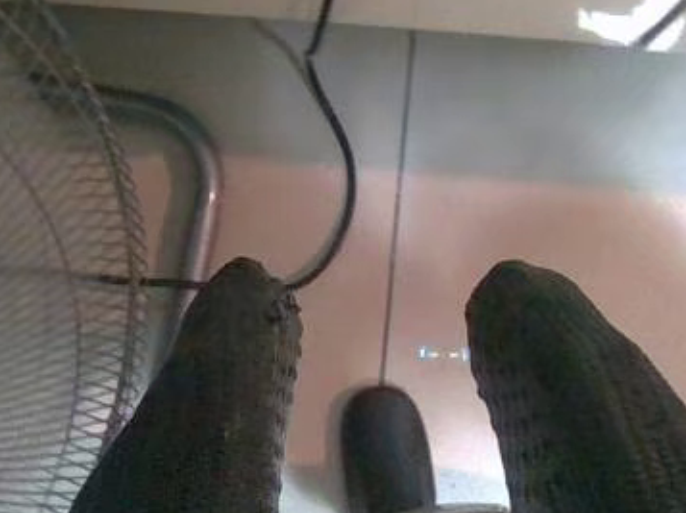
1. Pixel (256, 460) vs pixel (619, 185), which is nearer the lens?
The closer one is pixel (256, 460).
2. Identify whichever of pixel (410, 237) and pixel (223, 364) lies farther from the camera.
My answer is pixel (410, 237).
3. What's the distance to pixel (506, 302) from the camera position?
9.3 centimetres or so.
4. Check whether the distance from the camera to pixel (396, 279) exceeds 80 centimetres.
no
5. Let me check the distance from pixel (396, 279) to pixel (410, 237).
Somewhere around 3.6 centimetres.
